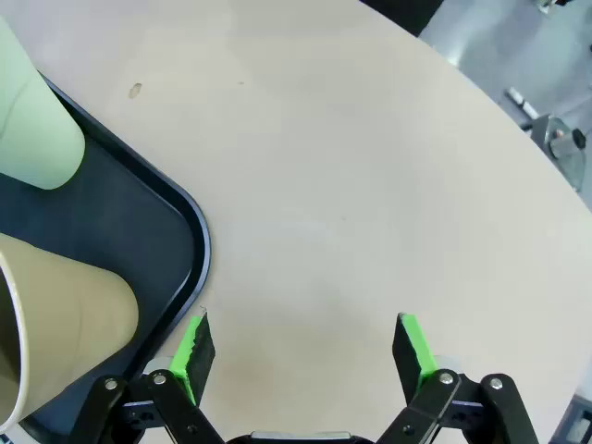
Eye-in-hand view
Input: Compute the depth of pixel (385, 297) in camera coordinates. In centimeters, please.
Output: approx. 26.1 cm
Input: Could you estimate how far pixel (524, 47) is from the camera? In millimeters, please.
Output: approx. 1538 mm
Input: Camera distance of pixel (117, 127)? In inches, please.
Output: approx. 9.9 in
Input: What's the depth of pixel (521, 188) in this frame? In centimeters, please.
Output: approx. 30.1 cm
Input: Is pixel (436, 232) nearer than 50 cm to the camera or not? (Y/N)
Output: Y
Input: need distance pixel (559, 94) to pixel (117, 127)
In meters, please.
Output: approx. 2.335 m
